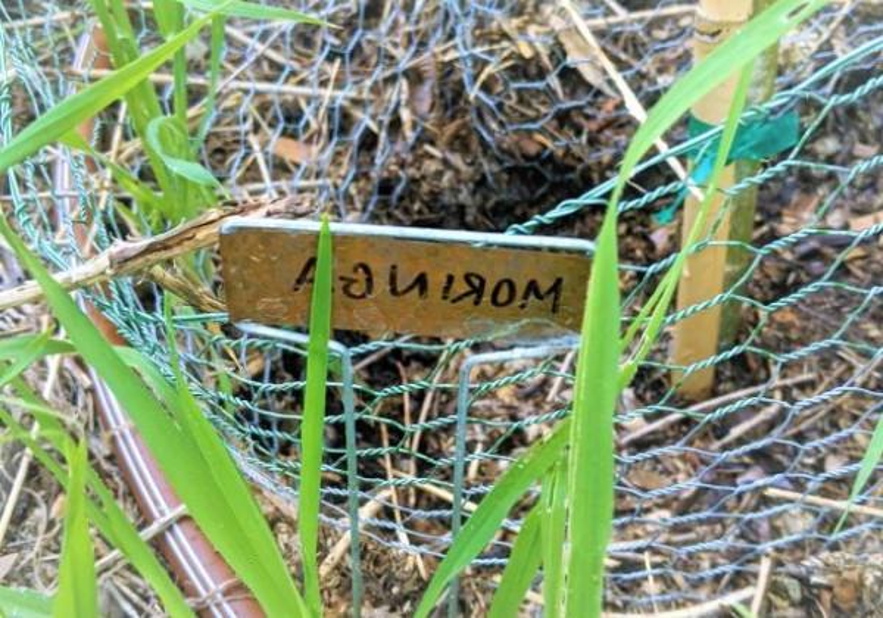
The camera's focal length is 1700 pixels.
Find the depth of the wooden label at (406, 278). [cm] 40.6 cm
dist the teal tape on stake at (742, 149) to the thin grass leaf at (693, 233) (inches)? 5.2 in
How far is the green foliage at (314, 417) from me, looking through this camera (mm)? 408 mm
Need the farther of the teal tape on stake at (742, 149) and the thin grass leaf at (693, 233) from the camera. the teal tape on stake
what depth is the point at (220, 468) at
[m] 0.405 m
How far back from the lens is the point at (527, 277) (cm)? 40.2 cm
